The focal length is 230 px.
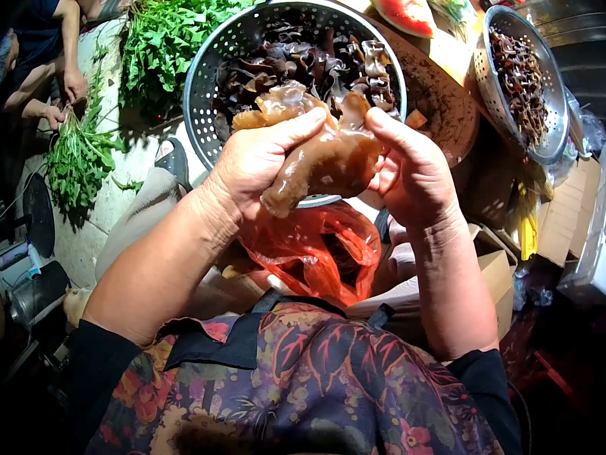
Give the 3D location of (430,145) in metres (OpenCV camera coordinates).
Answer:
(0.113, -0.072, 0.175)

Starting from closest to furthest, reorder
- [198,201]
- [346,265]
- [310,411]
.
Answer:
1. [310,411]
2. [198,201]
3. [346,265]

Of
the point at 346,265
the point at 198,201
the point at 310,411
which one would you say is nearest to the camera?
the point at 310,411

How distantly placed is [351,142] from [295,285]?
12.17 inches

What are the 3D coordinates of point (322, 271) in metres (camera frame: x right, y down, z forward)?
(0.043, 0.096, 0.500)

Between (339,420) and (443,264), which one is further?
(443,264)

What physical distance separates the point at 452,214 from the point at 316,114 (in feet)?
0.48

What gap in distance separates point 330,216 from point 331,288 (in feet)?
0.54

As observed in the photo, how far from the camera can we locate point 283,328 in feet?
0.65

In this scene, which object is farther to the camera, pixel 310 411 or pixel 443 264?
pixel 443 264

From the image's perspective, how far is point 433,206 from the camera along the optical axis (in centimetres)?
17.6

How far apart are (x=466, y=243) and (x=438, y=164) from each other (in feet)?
0.28

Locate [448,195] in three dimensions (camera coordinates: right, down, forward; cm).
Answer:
(12.3, -2.7, 16.9)

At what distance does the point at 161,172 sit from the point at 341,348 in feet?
1.60

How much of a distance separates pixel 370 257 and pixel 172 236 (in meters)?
0.41

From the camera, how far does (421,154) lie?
0.16 m

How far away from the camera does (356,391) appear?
0.513 feet

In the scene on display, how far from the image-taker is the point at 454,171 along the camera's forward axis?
2.213 feet

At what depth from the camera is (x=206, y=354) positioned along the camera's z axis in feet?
0.54

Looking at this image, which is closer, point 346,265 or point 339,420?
point 339,420

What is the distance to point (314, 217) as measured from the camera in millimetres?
497

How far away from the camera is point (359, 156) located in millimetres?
197

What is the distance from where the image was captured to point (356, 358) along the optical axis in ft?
0.55
